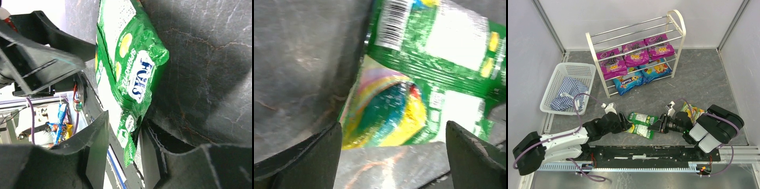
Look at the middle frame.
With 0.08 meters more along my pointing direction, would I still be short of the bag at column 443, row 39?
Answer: no
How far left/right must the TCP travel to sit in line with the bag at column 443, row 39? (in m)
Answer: right: 0.038 meters
